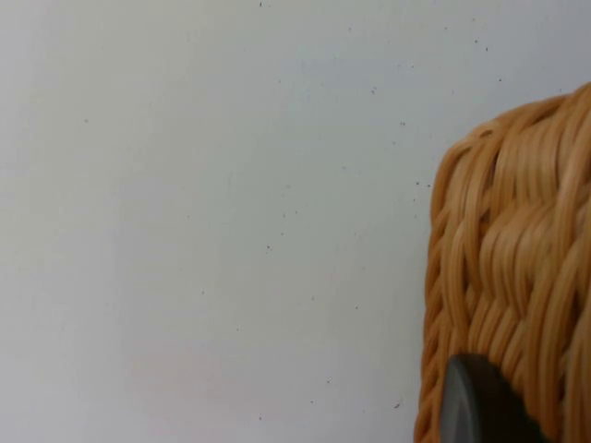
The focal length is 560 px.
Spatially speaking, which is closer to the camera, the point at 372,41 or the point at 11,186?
the point at 11,186

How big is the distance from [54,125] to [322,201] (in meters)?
0.10

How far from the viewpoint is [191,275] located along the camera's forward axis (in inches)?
7.90

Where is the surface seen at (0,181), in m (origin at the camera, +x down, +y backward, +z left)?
(-0.015, -0.173, 0.090)

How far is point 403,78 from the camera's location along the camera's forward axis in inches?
8.85

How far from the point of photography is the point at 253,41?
0.20 m

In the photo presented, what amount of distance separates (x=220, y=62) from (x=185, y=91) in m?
0.02

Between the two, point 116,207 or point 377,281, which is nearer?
point 116,207

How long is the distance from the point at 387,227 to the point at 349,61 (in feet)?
0.22

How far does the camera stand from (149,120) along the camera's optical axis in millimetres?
188

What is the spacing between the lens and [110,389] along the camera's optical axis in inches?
7.67

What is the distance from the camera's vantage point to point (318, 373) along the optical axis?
227mm

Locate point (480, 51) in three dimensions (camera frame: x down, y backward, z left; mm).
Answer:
(-75, -238, -76)

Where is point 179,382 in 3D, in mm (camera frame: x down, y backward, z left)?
(54, -204, 43)

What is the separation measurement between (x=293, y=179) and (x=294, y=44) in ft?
0.16

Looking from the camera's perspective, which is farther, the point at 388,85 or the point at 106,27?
the point at 388,85

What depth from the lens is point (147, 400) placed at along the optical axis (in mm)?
200

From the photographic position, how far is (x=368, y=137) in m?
0.22

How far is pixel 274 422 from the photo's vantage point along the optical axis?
0.726ft

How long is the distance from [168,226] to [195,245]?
0.01 meters

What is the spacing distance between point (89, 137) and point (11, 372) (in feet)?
0.26
